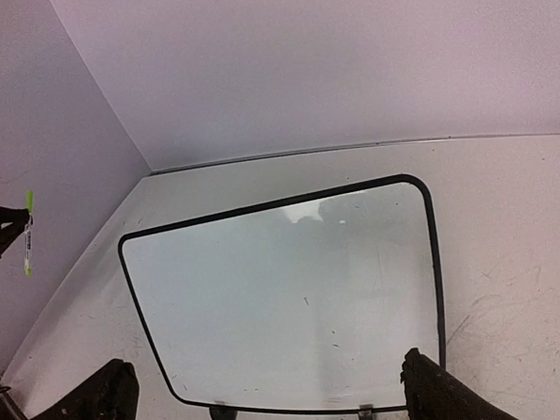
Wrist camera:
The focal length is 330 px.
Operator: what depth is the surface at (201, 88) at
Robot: 27.8 inches, roughly.
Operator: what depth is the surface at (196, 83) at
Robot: 27.5 inches, roughly.
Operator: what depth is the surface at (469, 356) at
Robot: 11.0 inches, roughly.
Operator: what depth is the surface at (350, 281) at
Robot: 9.6 inches, roughly.
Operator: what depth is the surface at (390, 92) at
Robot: 22.7 inches, roughly.
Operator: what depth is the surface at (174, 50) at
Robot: 25.6 inches, roughly.
